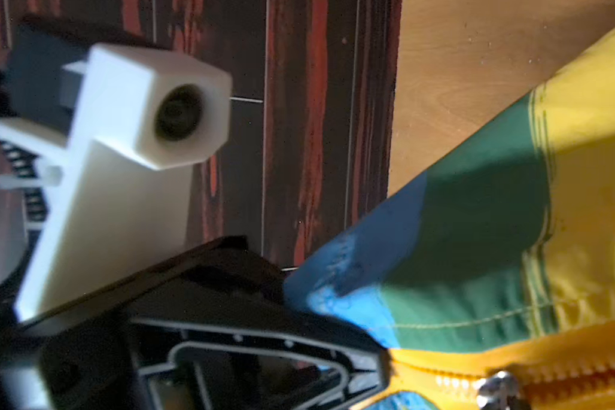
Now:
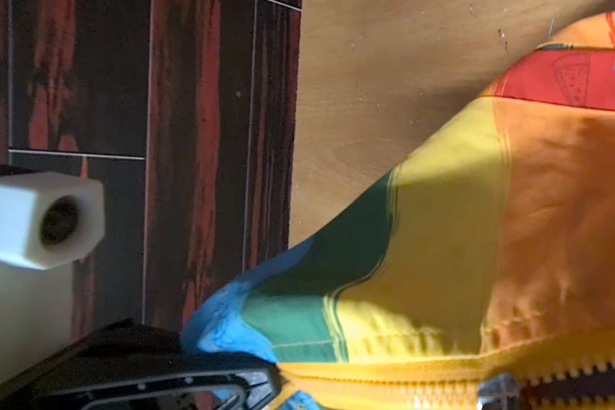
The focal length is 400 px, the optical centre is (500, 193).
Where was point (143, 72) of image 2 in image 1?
[262, 16]
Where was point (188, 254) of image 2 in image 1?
[298, 194]
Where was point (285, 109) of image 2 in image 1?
[386, 57]
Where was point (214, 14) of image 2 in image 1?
out of view
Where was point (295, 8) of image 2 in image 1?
out of view
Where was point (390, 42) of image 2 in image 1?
out of view
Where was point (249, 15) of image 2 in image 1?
out of view
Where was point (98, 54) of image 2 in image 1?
out of view
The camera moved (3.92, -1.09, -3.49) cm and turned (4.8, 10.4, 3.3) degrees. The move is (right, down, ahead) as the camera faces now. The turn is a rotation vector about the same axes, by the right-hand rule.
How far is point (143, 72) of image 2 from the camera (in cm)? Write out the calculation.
In image 1: (262, 16)
Lens distortion: small, but non-square pixels can throw off triangulation
Depth by eye ≈ 50.3 cm
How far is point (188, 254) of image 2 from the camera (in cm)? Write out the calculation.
In image 1: (298, 194)
Lens distortion: small
With the camera's turn undone = (298, 194) rotated by (-4.8, -10.4, -3.3) degrees = (197, 245)
Shift in x = 197 - 188 = 9 px, too small to triangulate
Depth by eye ≈ 55.9 cm
